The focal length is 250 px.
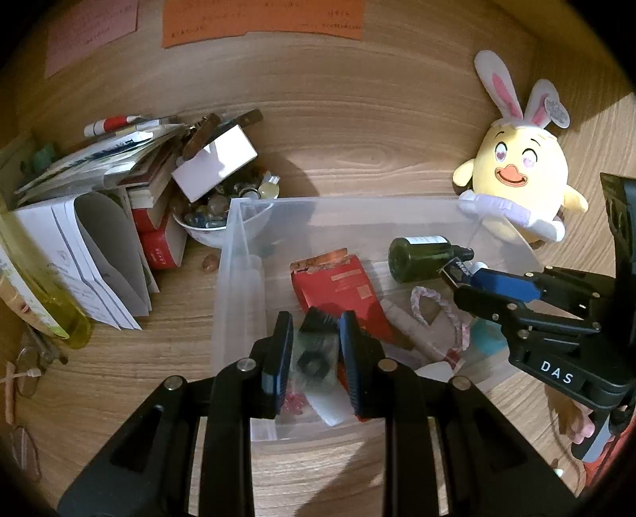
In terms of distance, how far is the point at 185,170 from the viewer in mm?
174

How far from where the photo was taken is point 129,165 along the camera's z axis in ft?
0.35

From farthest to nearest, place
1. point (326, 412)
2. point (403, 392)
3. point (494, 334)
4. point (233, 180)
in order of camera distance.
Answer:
point (233, 180) → point (494, 334) → point (326, 412) → point (403, 392)

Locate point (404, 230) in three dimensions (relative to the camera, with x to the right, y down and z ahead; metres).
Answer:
(0.081, -0.025, 0.219)

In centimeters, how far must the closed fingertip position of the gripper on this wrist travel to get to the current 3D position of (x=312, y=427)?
7.7

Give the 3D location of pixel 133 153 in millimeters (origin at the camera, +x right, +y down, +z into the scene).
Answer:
(-117, -66, 112)

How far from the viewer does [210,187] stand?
18.9cm

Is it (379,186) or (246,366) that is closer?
(246,366)

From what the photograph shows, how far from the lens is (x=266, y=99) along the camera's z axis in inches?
8.41

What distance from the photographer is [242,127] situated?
8.82 inches

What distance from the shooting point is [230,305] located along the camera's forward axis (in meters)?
0.12

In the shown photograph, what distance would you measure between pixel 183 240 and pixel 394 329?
0.21 meters

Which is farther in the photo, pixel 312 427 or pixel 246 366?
pixel 312 427

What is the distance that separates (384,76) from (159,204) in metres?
0.27

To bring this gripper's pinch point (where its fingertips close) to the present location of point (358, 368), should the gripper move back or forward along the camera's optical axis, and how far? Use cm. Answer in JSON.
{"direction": "back", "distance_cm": 5.5}

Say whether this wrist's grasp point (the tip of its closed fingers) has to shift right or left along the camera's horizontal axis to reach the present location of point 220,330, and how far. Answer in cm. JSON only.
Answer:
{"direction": "left", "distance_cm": 4.3}

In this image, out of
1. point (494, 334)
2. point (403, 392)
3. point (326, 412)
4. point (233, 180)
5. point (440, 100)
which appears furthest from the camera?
point (440, 100)

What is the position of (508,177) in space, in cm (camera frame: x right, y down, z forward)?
(24.0, -10.0, 22.6)

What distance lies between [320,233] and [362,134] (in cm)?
15.2

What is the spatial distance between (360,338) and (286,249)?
13.2 centimetres

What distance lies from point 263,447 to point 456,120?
0.42 meters

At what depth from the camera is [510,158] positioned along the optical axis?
0.719ft

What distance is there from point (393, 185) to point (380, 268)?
0.15m

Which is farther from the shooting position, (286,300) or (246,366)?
(286,300)

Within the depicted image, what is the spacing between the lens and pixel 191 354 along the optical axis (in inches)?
6.38

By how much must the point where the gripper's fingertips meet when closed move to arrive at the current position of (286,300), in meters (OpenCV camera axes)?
(-0.027, 0.001, 0.072)

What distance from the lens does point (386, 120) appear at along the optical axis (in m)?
0.26
